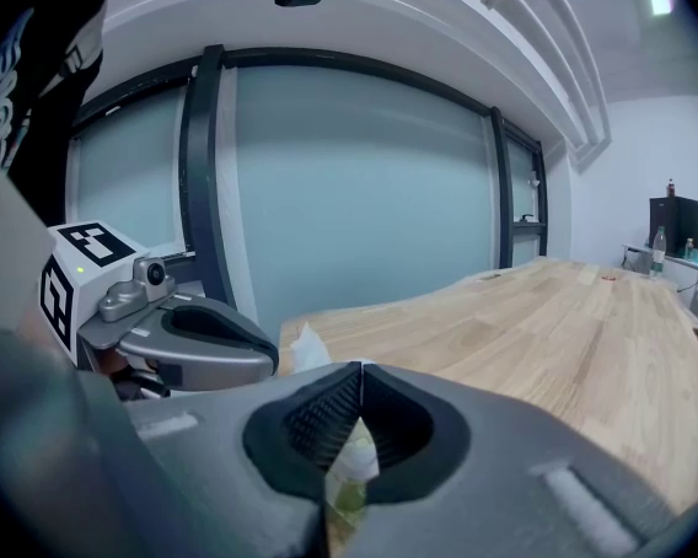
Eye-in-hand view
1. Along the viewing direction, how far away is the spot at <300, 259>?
I'd estimate 0.739 m.
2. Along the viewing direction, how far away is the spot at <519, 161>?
I'd estimate 1.048 m.
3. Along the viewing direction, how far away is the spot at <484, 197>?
I'd estimate 0.978 m.
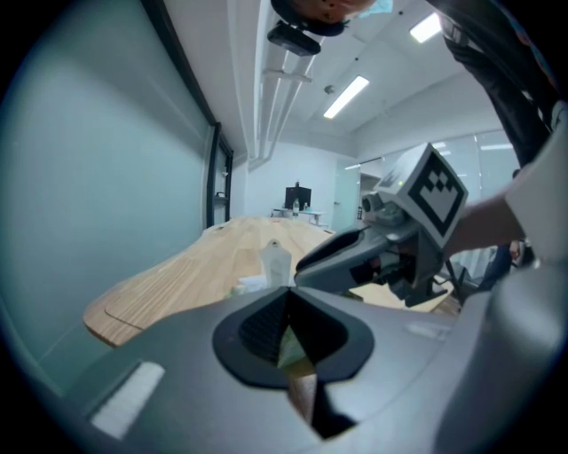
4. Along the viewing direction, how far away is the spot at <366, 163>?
I'd estimate 3.516 m.
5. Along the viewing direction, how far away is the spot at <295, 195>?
I'd estimate 2.688 m.
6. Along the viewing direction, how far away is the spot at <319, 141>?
I'd estimate 3.255 m.
